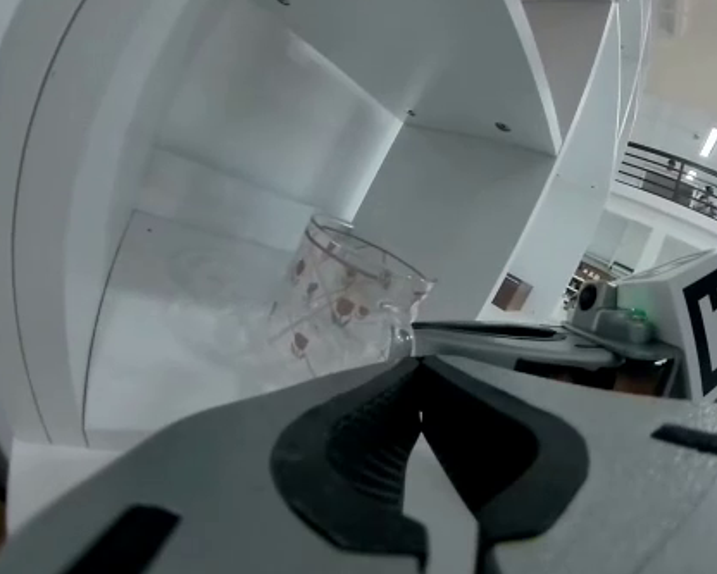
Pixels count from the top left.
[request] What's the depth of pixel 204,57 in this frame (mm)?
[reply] ~182mm
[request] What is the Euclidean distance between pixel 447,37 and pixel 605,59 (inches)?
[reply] ~14.5in
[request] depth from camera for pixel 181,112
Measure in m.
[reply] ~0.206m
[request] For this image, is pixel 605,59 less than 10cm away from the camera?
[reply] nope
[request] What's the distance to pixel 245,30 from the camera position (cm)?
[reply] ~18.2cm
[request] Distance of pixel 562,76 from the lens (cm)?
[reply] ~15.8cm
